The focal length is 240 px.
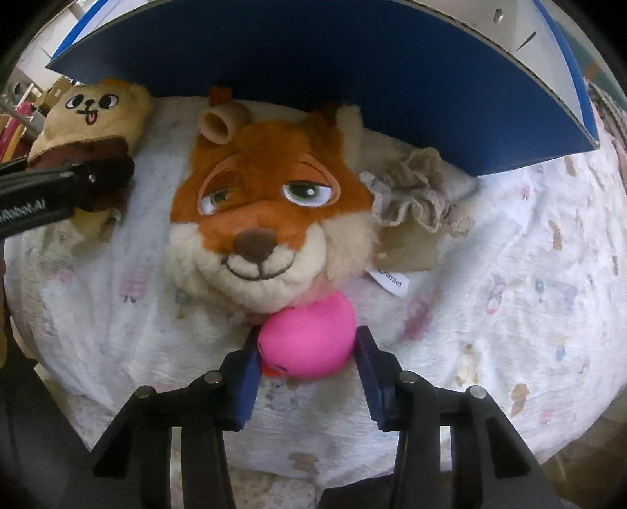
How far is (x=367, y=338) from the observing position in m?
0.106

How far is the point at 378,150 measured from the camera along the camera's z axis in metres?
0.138

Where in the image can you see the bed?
(529, 255)

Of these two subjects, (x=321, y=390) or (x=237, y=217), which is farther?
(x=321, y=390)

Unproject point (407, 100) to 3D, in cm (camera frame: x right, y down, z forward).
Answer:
(4.8, -8.5, 9.0)

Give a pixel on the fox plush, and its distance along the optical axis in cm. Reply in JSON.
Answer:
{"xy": [267, 204], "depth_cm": 8.3}

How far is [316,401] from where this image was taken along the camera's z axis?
0.393 feet

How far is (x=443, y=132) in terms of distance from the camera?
105 mm

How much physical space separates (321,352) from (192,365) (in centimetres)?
7.9

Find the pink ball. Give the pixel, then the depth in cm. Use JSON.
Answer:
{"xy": [310, 337], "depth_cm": 9.7}

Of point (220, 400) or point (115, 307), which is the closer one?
point (220, 400)

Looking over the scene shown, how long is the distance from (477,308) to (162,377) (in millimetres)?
203

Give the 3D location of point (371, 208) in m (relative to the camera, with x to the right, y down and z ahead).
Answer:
(0.026, -0.027, 0.100)

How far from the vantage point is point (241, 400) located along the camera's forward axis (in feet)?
0.232

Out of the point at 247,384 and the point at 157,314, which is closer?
the point at 247,384

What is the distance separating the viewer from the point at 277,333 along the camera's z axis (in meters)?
0.098

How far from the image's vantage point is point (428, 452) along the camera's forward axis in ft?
0.142

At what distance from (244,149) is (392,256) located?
93mm

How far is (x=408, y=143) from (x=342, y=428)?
186 millimetres

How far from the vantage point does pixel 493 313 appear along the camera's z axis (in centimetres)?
12.7
